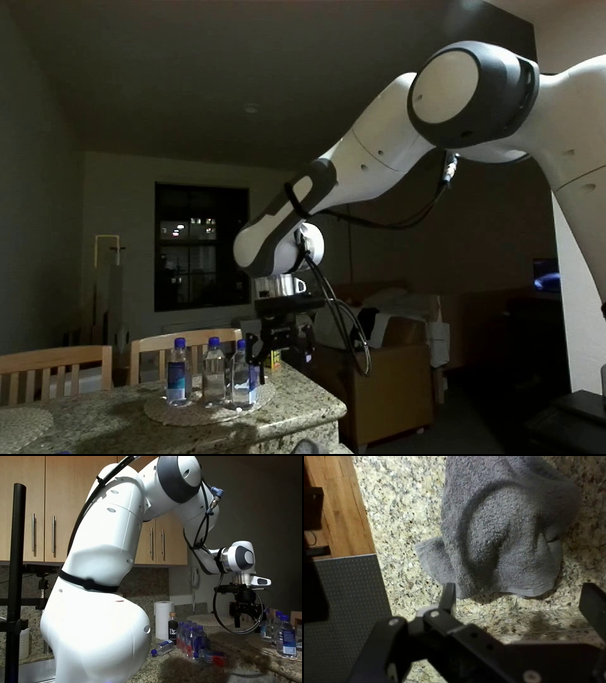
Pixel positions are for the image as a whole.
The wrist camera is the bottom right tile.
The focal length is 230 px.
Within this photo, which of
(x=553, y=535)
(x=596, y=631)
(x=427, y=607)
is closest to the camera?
(x=596, y=631)

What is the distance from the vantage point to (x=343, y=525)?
138.3 cm

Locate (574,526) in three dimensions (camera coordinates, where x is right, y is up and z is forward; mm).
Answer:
(211, 75, 389)

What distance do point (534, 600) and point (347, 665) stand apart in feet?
5.514

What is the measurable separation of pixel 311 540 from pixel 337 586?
0.301 meters

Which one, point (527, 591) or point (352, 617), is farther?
point (352, 617)

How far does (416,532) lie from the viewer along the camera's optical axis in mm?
437

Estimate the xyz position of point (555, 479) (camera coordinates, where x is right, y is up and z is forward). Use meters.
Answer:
(0.152, 0.135, 0.337)

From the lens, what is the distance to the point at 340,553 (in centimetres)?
144.2

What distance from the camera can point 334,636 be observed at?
5.402 ft

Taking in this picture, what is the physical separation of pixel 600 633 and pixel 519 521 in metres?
0.191

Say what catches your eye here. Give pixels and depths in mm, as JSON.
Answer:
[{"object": "counter", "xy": [402, 519], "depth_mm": 433}, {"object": "gray towel", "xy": [500, 537], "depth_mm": 305}]

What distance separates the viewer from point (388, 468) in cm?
40.9

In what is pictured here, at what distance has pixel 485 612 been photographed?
46.6 cm

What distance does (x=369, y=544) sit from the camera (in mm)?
1397

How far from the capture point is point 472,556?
1.039ft

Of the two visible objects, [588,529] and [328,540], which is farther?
[328,540]

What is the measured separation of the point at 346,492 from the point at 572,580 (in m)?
1.289
